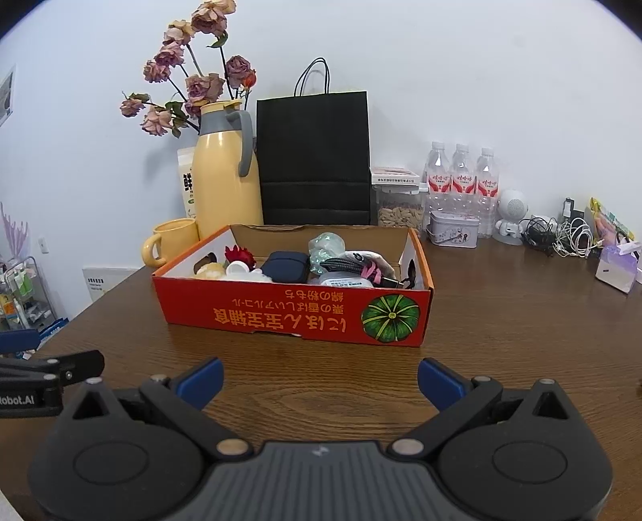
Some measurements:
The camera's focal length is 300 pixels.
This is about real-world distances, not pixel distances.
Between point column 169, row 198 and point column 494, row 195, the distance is 92 cm.
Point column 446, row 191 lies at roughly 63 cm from the camera.
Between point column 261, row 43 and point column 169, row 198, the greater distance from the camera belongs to point column 169, row 198.
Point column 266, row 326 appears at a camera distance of 33 cm.
